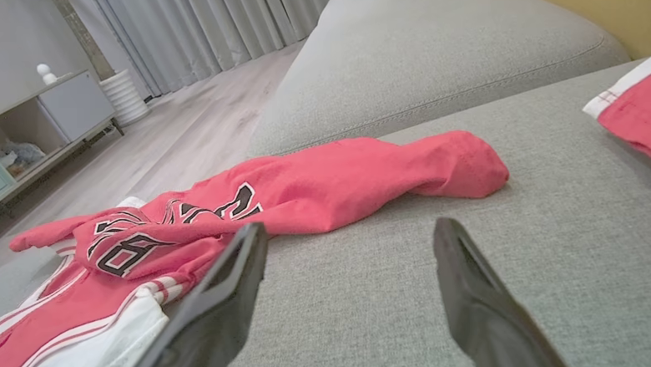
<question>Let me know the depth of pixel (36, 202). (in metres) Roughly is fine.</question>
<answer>Roughly 2.32 m</answer>
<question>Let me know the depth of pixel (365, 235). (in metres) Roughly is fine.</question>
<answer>Roughly 0.25 m</answer>
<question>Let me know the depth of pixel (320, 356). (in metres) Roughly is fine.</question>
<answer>Roughly 0.19 m</answer>
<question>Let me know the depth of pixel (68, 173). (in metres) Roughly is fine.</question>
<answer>Roughly 2.60 m</answer>
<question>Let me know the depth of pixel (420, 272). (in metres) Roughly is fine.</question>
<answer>Roughly 0.21 m</answer>
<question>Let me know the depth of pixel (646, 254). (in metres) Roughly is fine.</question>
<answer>Roughly 0.17 m</answer>
